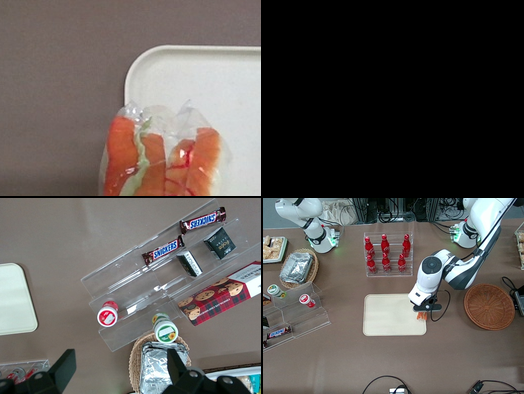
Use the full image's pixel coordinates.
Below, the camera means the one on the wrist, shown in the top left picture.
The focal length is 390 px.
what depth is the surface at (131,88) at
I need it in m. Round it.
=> 0.32 m
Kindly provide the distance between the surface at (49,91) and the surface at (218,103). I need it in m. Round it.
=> 0.14 m
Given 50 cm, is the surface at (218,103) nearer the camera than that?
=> yes
